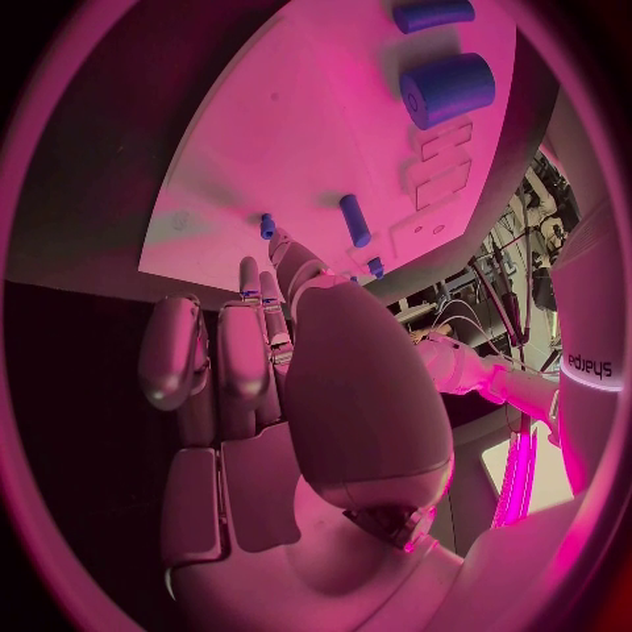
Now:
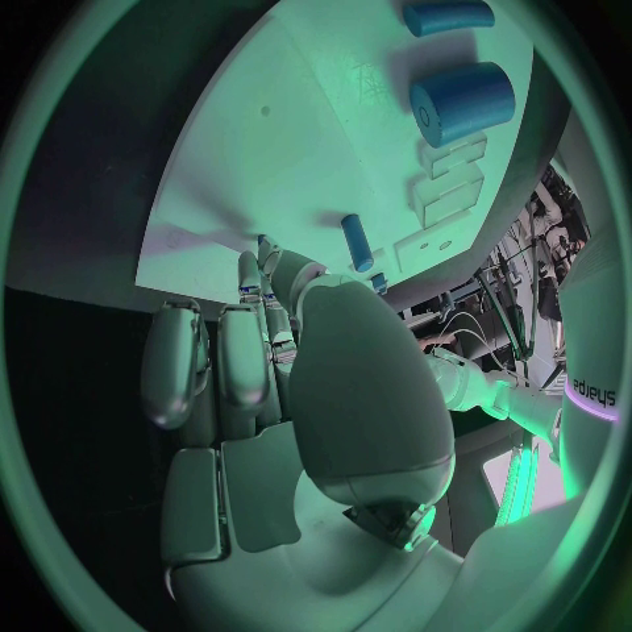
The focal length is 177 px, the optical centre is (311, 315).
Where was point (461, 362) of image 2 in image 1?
[456, 345]
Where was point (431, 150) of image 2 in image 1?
[420, 133]
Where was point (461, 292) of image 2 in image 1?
[456, 283]
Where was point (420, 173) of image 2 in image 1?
[412, 157]
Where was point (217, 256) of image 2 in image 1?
[222, 239]
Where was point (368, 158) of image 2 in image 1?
[363, 143]
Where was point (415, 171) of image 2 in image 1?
[407, 156]
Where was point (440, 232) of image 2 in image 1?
[433, 215]
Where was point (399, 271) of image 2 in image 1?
[395, 257]
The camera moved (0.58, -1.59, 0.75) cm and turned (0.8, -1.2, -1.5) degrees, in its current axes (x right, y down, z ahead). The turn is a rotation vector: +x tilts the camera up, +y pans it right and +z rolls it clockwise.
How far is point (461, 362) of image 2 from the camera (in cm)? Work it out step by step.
In image 1: (456, 345)
Lens distortion: too large to triangulate
Depth by eye ≈ 30.3 cm
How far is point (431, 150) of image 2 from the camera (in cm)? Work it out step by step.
In image 1: (420, 133)
Lens distortion: too large to triangulate
Depth by eye ≈ 9.2 cm
